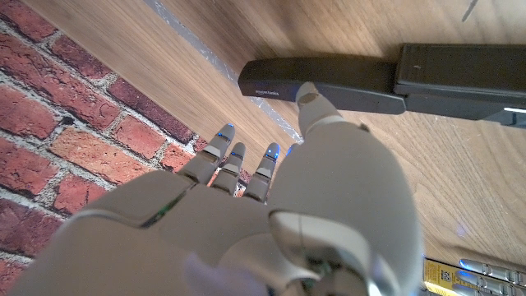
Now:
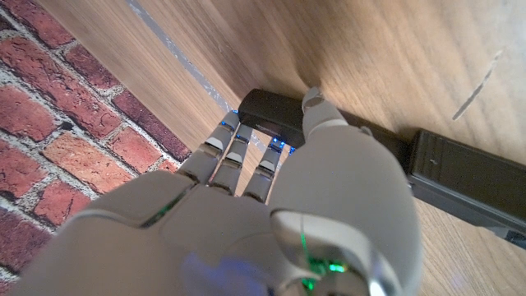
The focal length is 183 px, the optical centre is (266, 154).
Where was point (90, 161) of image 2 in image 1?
[98, 153]
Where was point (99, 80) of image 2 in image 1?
[91, 70]
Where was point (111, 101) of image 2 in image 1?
[106, 91]
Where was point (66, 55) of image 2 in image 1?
[52, 48]
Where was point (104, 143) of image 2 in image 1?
[108, 133]
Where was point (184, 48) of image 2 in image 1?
[175, 10]
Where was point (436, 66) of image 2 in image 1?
out of view
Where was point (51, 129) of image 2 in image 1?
[53, 125]
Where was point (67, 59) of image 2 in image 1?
[54, 52]
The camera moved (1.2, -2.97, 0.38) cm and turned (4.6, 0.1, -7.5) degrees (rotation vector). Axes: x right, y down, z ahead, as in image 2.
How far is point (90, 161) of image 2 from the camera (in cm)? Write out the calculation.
In image 1: (98, 153)
Lens distortion: small
With the camera's turn undone = (98, 153) rotated by (-4.6, -0.1, 7.5) degrees = (98, 146)
Disparity in y = 146 - 161 = -15 px
Pixels from centre = 146 - 154 = -8 px
Depth = (focal length × move down - pixels from centre × move ahead) / disparity = (183 × (-2.97) - (-8) × 0.38) / (-15) = (-543.51 - (-3.04)) / (-15) = -540.47 / (-15) = 36.0 cm
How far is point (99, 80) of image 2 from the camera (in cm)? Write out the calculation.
In image 1: (91, 70)
Lens distortion: small, but non-square pixels can throw off triangulation
Estimated depth ≈ 37.2 cm
